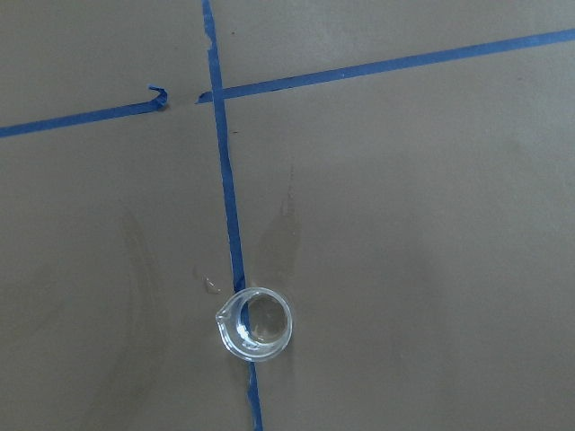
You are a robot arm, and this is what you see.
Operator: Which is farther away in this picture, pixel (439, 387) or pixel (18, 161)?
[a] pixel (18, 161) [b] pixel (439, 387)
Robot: a
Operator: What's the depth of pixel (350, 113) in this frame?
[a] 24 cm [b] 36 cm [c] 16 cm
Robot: b
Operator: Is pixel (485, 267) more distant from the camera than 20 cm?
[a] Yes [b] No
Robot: a
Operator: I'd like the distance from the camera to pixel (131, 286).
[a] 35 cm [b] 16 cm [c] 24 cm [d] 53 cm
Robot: a
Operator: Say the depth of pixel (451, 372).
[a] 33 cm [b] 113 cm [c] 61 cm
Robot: a
